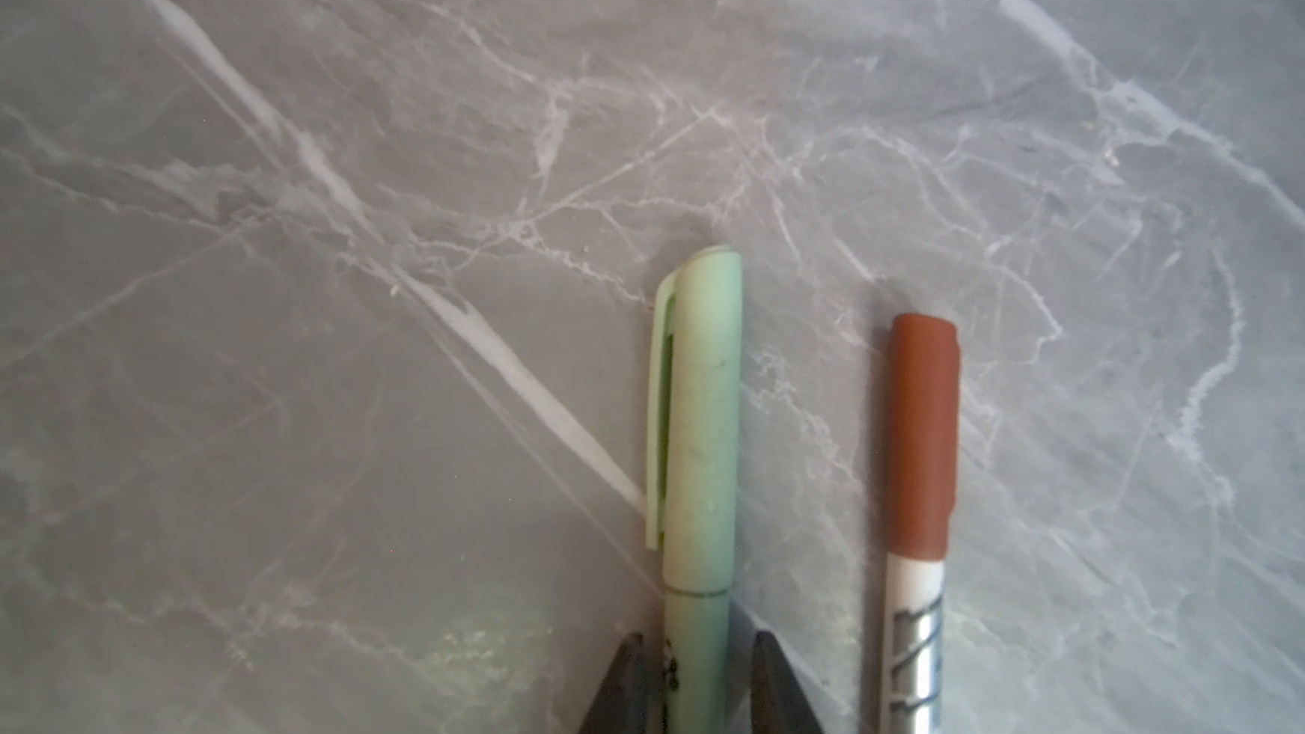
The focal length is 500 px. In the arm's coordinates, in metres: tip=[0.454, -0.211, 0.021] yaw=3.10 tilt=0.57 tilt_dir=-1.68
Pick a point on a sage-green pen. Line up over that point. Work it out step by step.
Sage-green pen: pixel (693, 712)
Where the gripper would land: (703, 660)
Offset right in the image ≈ -0.002 m
Offset up in the image ≈ -0.004 m
Image right, in the arm's axes = (cos(yaw), sin(yaw)) = (cos(3.10), sin(3.10)) = (-0.999, 0.042)
Image up, in the arm's axes = (-sin(yaw), cos(yaw)) = (-0.042, -0.999)
Move = offset right × image right + offset up × image up = -0.002 × (-0.999, 0.042) + (-0.004) × (-0.042, -0.999) = (0.002, 0.004) m
Target = tip + move = (0.454, -0.211) + (0.002, 0.004) = (0.456, -0.207) m
Length of the move = √(0.002² + 0.004²) = 0.004 m
Lined up already (within 0.02 m)? 0.004 < 0.02, so yes
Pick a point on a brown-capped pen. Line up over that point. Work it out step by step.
Brown-capped pen: pixel (920, 441)
Where the gripper would land: (703, 660)
Offset right in the image ≈ 0.039 m
Offset up in the image ≈ 0.039 m
Image right, in the arm's axes = (cos(yaw), sin(yaw)) = (cos(3.10), sin(3.10)) = (-0.999, 0.042)
Image up, in the arm's axes = (-sin(yaw), cos(yaw)) = (-0.042, -0.999)
Move = offset right × image right + offset up × image up = 0.039 × (-0.999, 0.042) + 0.039 × (-0.042, -0.999) = (-0.041, -0.037) m
Target = tip + move = (0.454, -0.211) + (-0.041, -0.037) = (0.413, -0.248) m
Length of the move = √((-0.041)² + (-0.037)²) = 0.055 m
Lined up already (within 0.02 m)? 0.055 ≥ 0.02, so no
